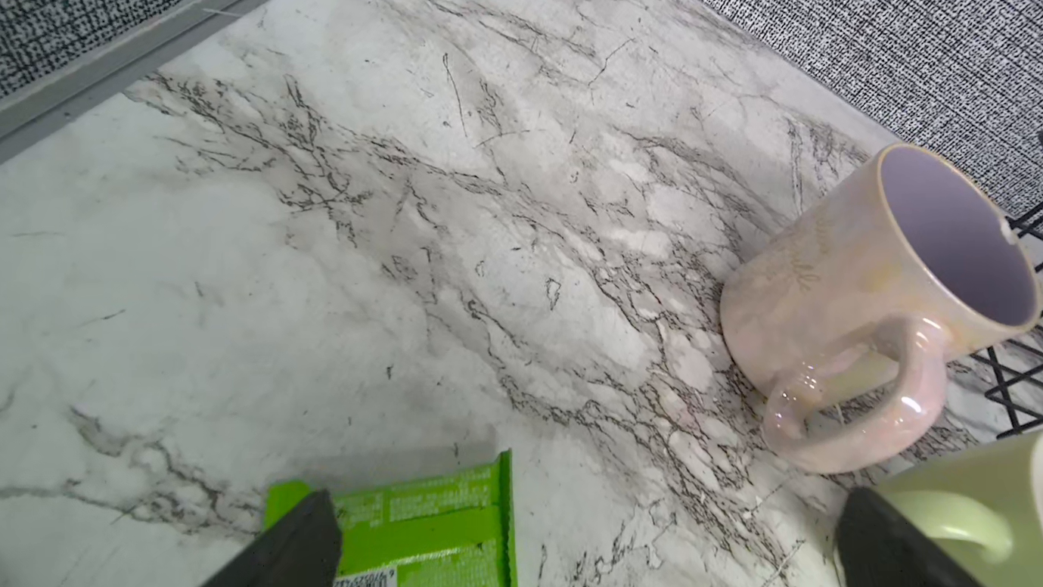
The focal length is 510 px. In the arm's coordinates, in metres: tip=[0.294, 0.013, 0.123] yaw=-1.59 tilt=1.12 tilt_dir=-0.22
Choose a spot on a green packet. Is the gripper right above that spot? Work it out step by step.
Green packet: pixel (429, 557)
Where the gripper would land: (460, 568)
Offset right in the picture ~ -0.011 m
Offset up in the picture ~ 0.003 m
Picture right, in the arm's axes = (cos(yaw), sin(yaw)) = (cos(-1.59), sin(-1.59)) = (-0.019, -1.000)
Picture up, in the arm's axes = (-sin(yaw), cos(yaw)) = (1.000, -0.019)
Move = offset right * picture right + offset up * picture up = -0.011 * (-0.019, -1.000) + 0.003 * (1.000, -0.019) = (0.003, 0.011) m
Goal = tip + move = (0.294, 0.013) + (0.003, 0.011) = (0.297, 0.024) m
Length of the move = sqrt(0.003**2 + 0.011**2) = 0.011 m
Lined up (within 0.02 m)? 0.011 < 0.02, so yes
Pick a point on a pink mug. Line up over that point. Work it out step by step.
Pink mug: pixel (893, 283)
Where the gripper would land: (460, 568)
Offset right in the picture ~ 0.136 m
Offset up in the picture ~ 0.086 m
Picture right, in the arm's axes = (cos(yaw), sin(yaw)) = (cos(-1.59), sin(-1.59)) = (-0.019, -1.000)
Picture up, in the arm's axes = (-sin(yaw), cos(yaw)) = (1.000, -0.019)
Move = offset right * picture right + offset up * picture up = 0.136 * (-0.019, -1.000) + 0.086 * (1.000, -0.019) = (0.083, -0.138) m
Goal = tip + move = (0.294, 0.013) + (0.083, -0.138) = (0.377, -0.125) m
Length of the move = sqrt(0.083**2 + (-0.138)**2) = 0.161 m
Lined up to begin with (within 0.02 m)? 0.161 >= 0.02, so no
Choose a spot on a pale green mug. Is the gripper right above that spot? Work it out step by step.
Pale green mug: pixel (1035, 507)
Where the gripper would land: (460, 568)
Offset right in the picture ~ 0.169 m
Offset up in the picture ~ 0.014 m
Picture right, in the arm's axes = (cos(yaw), sin(yaw)) = (cos(-1.59), sin(-1.59)) = (-0.019, -1.000)
Picture up, in the arm's axes = (-sin(yaw), cos(yaw)) = (1.000, -0.019)
Move = offset right * picture right + offset up * picture up = 0.169 * (-0.019, -1.000) + 0.014 * (1.000, -0.019) = (0.011, -0.169) m
Goal = tip + move = (0.294, 0.013) + (0.011, -0.169) = (0.305, -0.156) m
Length of the move = sqrt(0.011**2 + (-0.169)**2) = 0.169 m
Lined up (within 0.02 m)? 0.169 >= 0.02, so no
